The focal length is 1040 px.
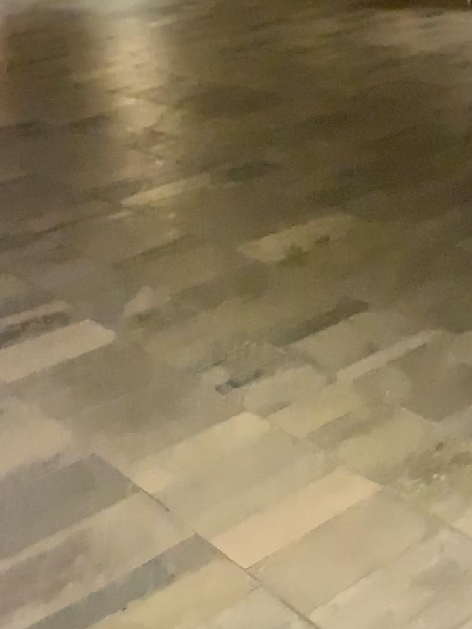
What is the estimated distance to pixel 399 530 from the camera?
2.56 metres

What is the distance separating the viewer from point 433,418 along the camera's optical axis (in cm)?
301

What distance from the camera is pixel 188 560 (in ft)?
8.33

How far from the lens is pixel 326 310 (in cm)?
374

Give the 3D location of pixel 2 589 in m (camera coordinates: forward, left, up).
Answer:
(2.50, 0.54, -0.63)

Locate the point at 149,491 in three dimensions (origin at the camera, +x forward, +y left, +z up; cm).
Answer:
(282, 23, -46)

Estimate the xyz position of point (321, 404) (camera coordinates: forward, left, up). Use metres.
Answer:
(3.16, -0.25, -0.26)

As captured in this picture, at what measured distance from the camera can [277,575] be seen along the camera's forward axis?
246 centimetres

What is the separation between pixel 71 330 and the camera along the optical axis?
3796 mm

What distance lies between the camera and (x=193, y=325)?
3748 mm

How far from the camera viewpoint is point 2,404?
10.9 ft

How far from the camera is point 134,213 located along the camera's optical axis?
491 centimetres
